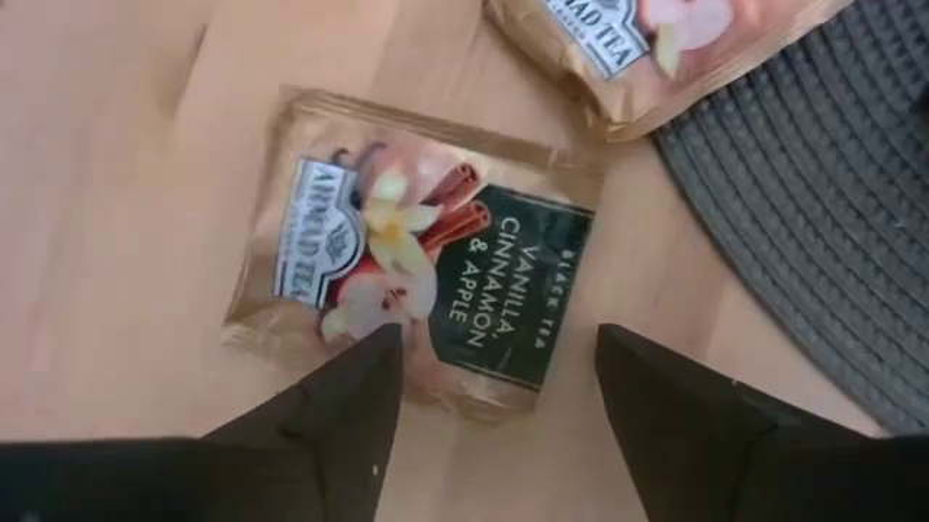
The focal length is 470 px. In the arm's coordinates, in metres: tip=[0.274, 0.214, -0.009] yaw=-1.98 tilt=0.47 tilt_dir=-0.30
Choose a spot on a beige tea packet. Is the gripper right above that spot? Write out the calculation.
Beige tea packet: at (414, 268)
Spot straight below the gripper: (506, 343)
Error right in the image ≈ -0.021 m
Error up in the image ≈ 0.017 m
Image right, in the arm's axes = (cos(yaw), sin(yaw)) = (cos(-1.98), sin(-1.98)) = (-0.398, -0.917)
Image up, in the arm's axes = (-sin(yaw), cos(yaw)) = (0.917, -0.398)
Move = error right × image right + error up × image up = -0.021 × (-0.398, -0.917) + 0.017 × (0.917, -0.398) = (0.024, 0.012) m
Goal = tip + move = (0.274, 0.214) + (0.024, 0.012) = (0.298, 0.226) m
Length of the move = √(0.024² + 0.012²) = 0.027 m
Lined up (within 0.02 m)? 0.027 ≥ 0.02, so no
